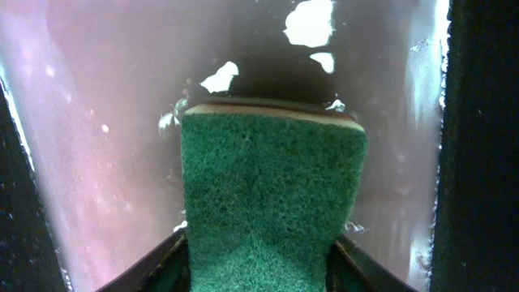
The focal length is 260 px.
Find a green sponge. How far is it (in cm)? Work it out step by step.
Location: (272, 158)
Edge pixels: (185, 197), (353, 197)
Size in the image = 353 - 185 = 168 px
Actual size ≈ 5.0 cm
Depth = focal length · actual size / size in the image = 260 · 5.0 / 168 = 7.7 cm
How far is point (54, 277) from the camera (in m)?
0.126
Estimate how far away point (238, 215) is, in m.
0.079
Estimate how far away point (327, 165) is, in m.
0.073
